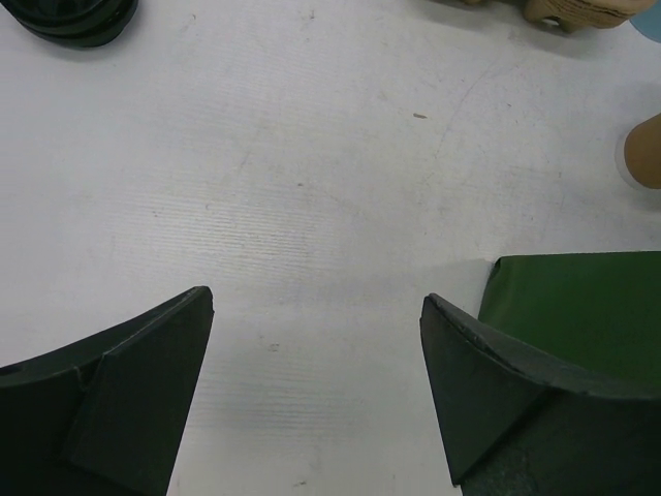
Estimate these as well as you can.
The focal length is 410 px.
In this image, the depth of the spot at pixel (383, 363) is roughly 0.330 m.
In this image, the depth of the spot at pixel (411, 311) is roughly 0.338 m.
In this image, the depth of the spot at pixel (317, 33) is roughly 0.341 m.
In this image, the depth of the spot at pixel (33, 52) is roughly 0.296 m.
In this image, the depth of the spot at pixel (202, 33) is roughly 0.322 m.
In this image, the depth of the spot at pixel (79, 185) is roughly 0.296 m.
